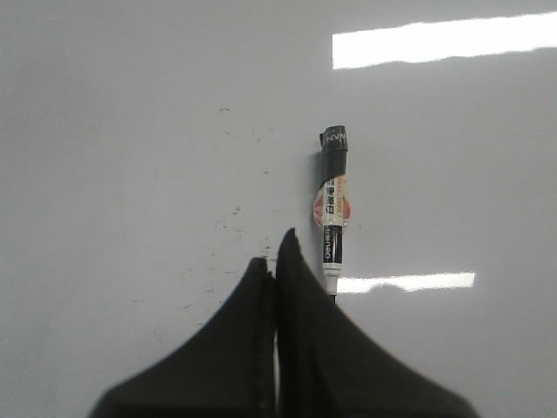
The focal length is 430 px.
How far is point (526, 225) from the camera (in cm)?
33.7
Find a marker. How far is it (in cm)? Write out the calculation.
Pixel: (332, 206)
Edges: (313, 212), (349, 212)
Size in the image = 349 - 313 = 36 px
Real size ≈ 2.8 cm
Depth = focal length * real size / size in the image = 430 * 2.8 / 36 = 33.4 cm
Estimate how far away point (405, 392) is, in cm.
6.0
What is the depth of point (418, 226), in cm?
34.3
